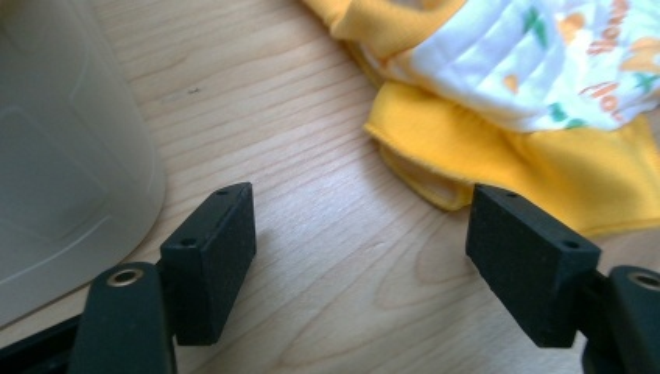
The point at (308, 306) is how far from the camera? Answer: Somewhere near 10.3 centimeters.
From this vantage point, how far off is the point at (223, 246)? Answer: Around 7.2 centimeters.
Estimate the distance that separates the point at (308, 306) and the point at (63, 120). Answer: approx 7.7 centimeters
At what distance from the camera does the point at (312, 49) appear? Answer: Approximately 15.2 centimeters.
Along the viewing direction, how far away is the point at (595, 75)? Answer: I'd say 12.1 centimeters.
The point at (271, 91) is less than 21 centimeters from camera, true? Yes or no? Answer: Yes
